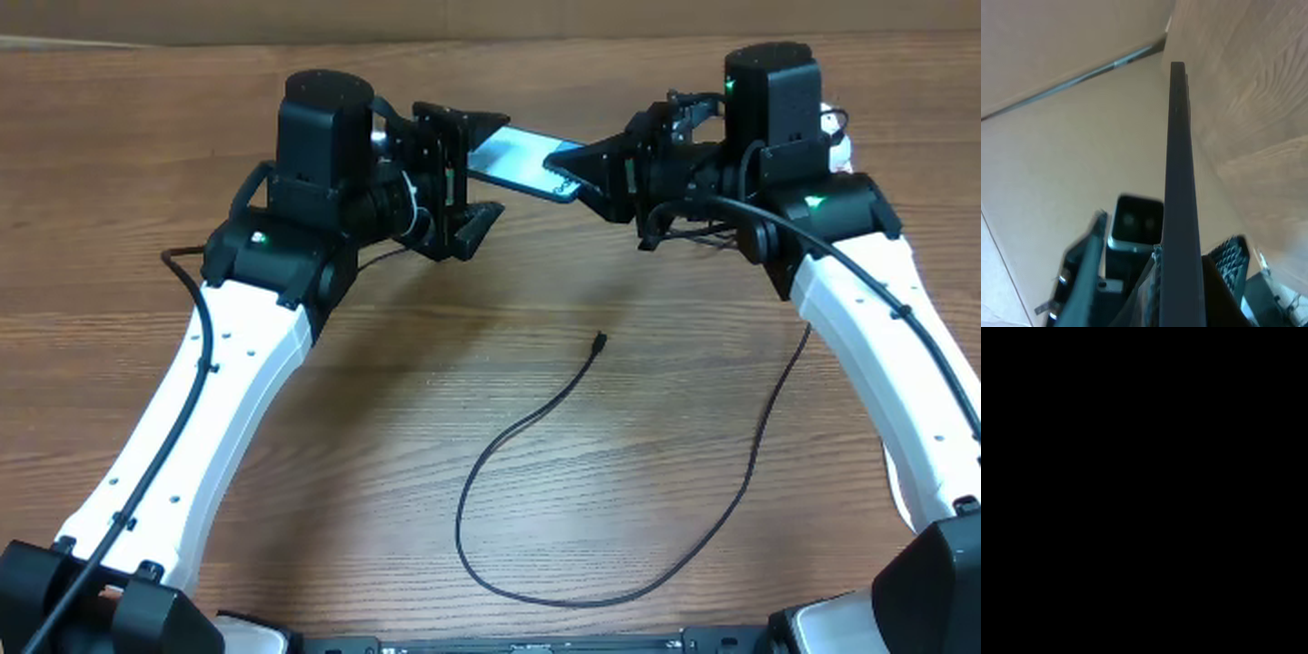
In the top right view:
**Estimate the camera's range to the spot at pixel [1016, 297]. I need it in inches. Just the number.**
34.8

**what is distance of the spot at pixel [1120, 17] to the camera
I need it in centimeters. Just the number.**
71.1

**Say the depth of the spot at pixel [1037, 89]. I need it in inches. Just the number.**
34.4

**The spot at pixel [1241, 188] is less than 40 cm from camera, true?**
no

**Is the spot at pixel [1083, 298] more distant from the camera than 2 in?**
yes

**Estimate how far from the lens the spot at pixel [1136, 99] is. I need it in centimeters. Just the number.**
95.8

